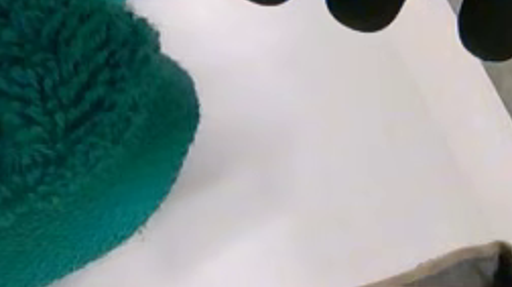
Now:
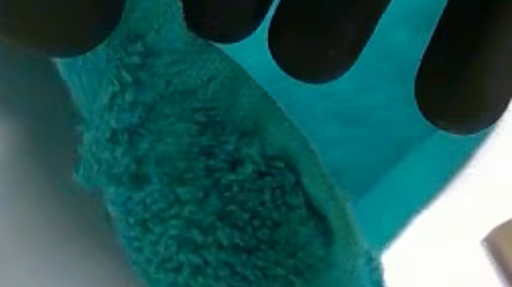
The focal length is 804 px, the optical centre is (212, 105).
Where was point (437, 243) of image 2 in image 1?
out of view
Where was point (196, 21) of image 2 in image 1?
moved
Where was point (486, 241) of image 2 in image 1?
out of view
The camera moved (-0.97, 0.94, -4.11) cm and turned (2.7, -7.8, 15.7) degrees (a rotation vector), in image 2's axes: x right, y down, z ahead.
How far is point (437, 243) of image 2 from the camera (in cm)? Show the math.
Same point in image 1: out of view, so can't triangulate
Depth by eye ≈ 26.2 cm
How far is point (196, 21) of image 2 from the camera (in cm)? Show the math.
Same point in image 1: it moved, so can't triangulate
Depth by eye ≈ 14.3 cm
